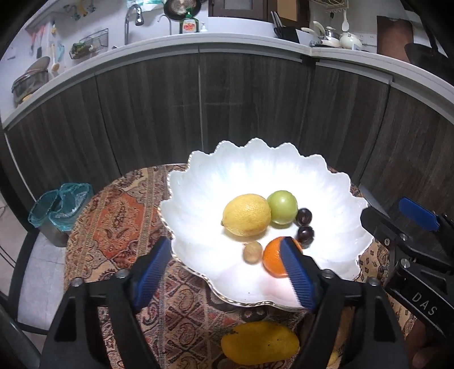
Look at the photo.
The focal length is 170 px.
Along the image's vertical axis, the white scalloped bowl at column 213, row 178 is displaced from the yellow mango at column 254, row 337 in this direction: up.
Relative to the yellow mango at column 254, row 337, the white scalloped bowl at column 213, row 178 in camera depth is farther.
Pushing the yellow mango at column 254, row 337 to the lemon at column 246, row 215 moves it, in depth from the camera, farther
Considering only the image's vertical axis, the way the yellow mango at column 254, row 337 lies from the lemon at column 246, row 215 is down.
